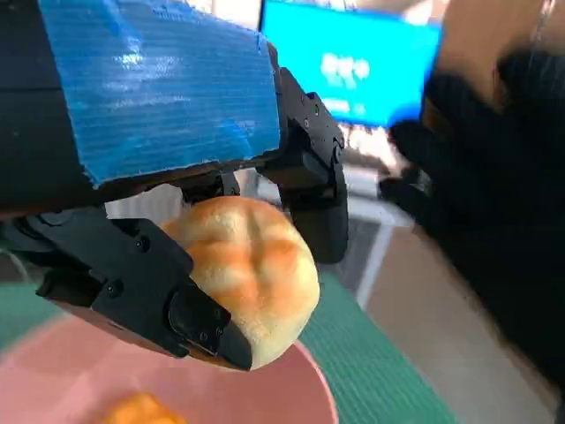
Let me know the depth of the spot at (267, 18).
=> 42.2 inches
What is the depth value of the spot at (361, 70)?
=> 43.1 inches
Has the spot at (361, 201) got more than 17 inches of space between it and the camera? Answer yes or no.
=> yes
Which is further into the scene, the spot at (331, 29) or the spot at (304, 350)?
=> the spot at (331, 29)
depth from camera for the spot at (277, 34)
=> 42.7 inches
